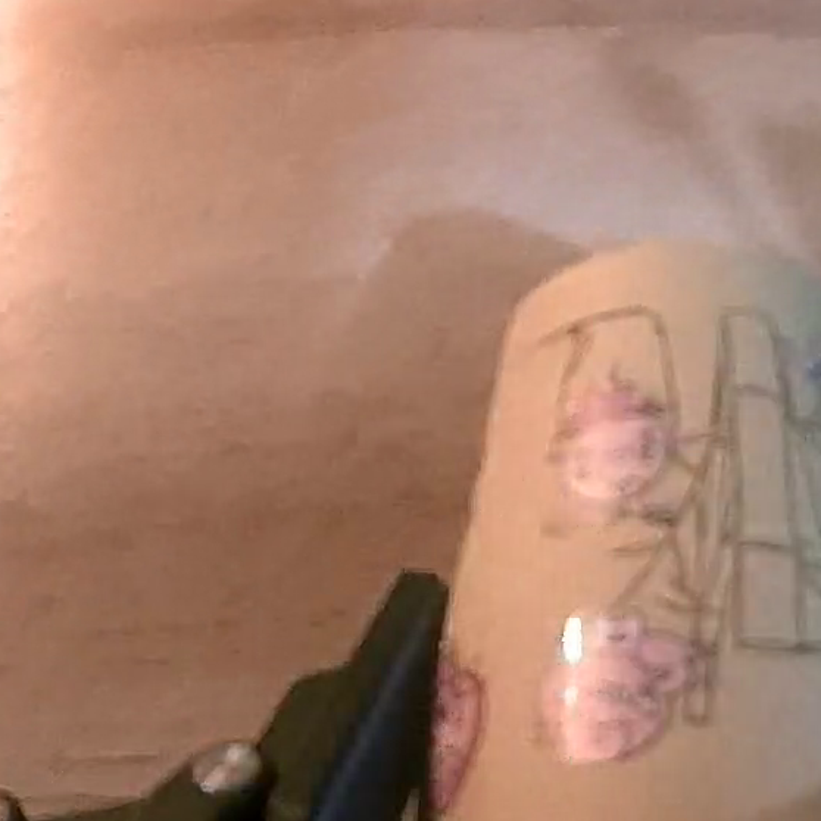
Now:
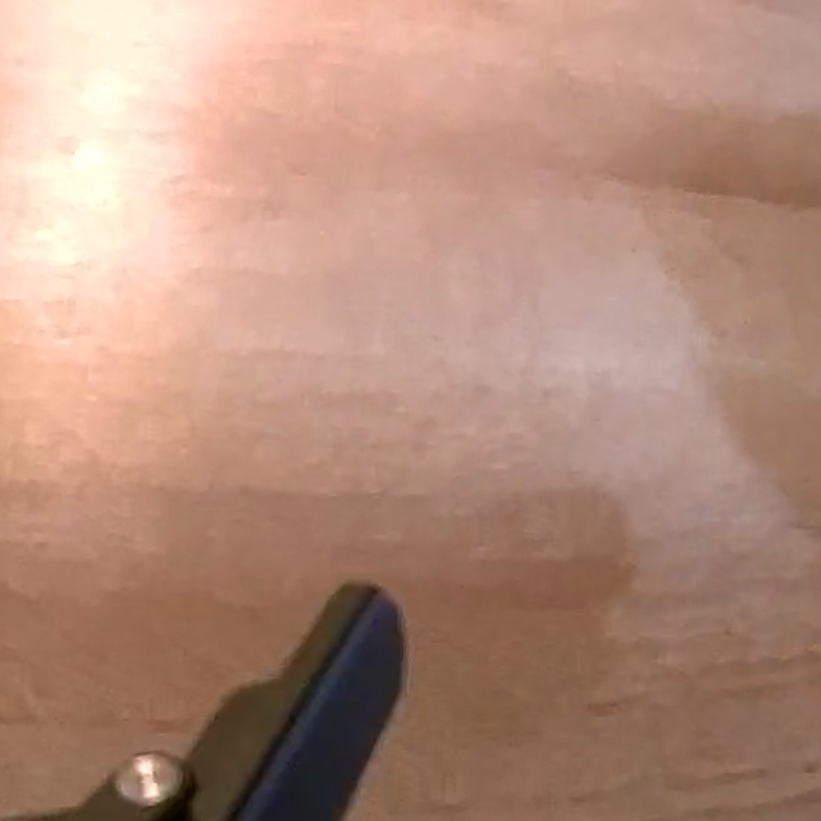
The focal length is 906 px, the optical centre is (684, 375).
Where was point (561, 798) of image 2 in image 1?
out of view
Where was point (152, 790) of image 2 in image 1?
on the gripper
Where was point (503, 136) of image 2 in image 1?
[44, 25]
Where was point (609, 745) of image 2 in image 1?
out of view
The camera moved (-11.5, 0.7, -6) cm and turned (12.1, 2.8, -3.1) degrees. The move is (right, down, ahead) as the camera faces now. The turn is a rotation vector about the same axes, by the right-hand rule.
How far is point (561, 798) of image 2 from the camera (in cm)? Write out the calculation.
Match in image 1: out of view, so can't triangulate
Depth by eye ≈ 14.7 cm
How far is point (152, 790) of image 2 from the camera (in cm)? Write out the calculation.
Match in image 1: it moves with the camera, so can't triangulate
Depth by eye ≈ 6.8 cm
